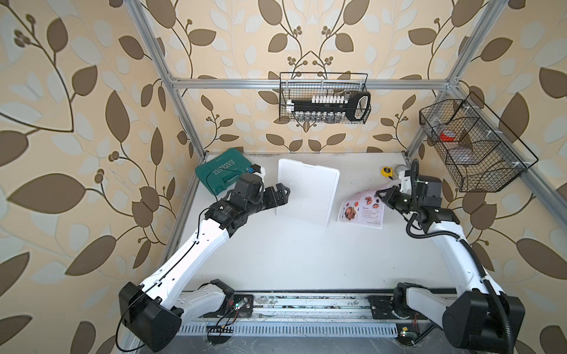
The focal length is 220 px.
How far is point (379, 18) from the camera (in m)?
0.766
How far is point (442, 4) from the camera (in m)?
0.737
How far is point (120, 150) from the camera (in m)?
0.696
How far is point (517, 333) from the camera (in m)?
0.389
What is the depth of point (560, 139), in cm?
55.9
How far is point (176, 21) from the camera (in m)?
0.779
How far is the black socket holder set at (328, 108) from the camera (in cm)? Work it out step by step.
Endpoints: (328, 95), (328, 121)
True size ≈ 10.4 cm
Size in pixels = 121 − 95 = 26 px
Depth = focal length × true size ÷ size in pixels = 220 × 10.4 ÷ 26 = 88.0 cm
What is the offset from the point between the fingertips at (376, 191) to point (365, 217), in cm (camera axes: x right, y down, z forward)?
-4.0, 10.0, 0.6
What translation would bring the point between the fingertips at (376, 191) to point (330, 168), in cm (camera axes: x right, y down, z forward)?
-18.4, -8.6, -4.6
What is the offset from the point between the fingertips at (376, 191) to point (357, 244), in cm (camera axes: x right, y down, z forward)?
-6.1, 21.4, 4.7
